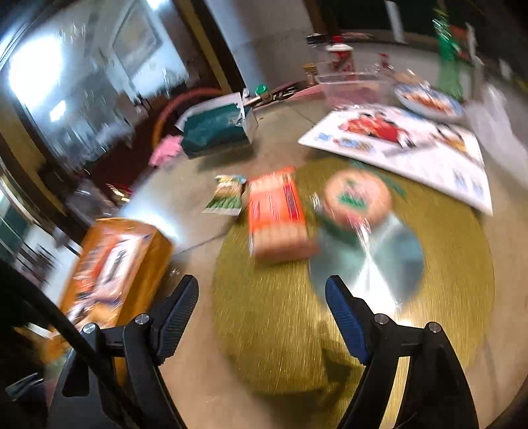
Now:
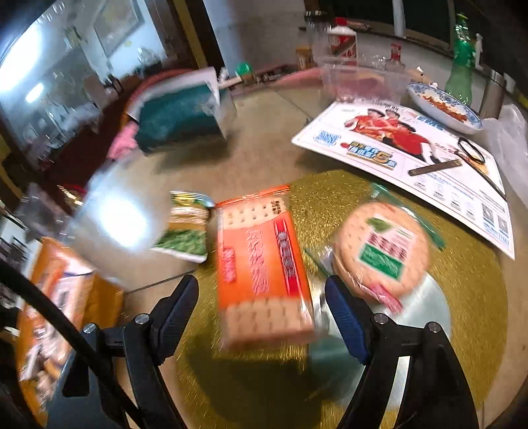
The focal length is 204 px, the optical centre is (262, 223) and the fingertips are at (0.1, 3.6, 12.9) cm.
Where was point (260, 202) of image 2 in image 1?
[275, 176]
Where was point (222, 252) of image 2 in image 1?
[252, 204]
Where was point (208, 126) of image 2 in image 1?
[237, 135]
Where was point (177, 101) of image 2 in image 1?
[213, 117]
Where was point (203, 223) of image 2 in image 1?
[239, 193]
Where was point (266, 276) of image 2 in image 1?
[278, 213]
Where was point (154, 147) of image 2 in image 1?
[196, 151]
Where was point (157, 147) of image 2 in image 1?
[199, 151]
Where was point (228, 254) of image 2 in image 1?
[255, 205]
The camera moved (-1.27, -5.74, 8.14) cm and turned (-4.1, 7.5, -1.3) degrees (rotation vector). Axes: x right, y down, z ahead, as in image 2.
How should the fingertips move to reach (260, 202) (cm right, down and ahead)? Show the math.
Match in image 1: (275, 176)
Lens distortion: small
Corrected for the turn = (275, 176) rotated by (4.1, -7.5, 1.3) degrees = (249, 160)
Shift in y = 160 - 202 = -42 px
Pixels from centre = 160 - 223 = -63 px
Depth = (focal length * move down - pixels from centre * move ahead) / shift = (204 * (-5.74) - (-63) * 8.14) / (-42) = (-1170.96 - (-512.82)) / (-42) = -658.14 / (-42) = 15.7 cm
Right of the camera = (x - centre x) * depth / focal length = (260 - 262) * 15.7 / 204 = -0.2 cm
Down from the camera = (y - centre y) * depth / focal length = (202 - 223) * 15.7 / 204 = -1.6 cm
Offset = (right, down, depth) - fingertips = (-0.2, -1.6, 15.7) - (0.1, 3.6, 12.9) = (-0.3, -5.2, 2.8) cm
Between the fingers? no
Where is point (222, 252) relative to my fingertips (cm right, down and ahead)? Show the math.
Match in image 1: (252, 204)
Lens distortion: small
Corrected for the turn = (252, 204) rotated by (4.1, -7.5, 1.3) degrees = (225, 188)
Shift in y = 188 - 252 = -64 px
Pixels from centre = 188 - 223 = -35 px
Depth = (focal length * move down - pixels from centre * move ahead) / shift = (204 * (-5.74) - (-35) * 8.14) / (-64) = (-1170.96 - (-284.9)) / (-64) = -886.06 / (-64) = 13.8 cm
Right of the camera = (x - centre x) * depth / focal length = (222 - 262) * 13.8 / 204 = -2.7 cm
Down from the camera = (y - centre y) * depth / focal length = (252 - 223) * 13.8 / 204 = 2.0 cm
Offset = (right, down, depth) - fingertips = (-2.7, 2.0, 13.8) - (0.1, 3.6, 12.9) = (-2.8, -1.6, 0.9) cm
Between the fingers? maybe
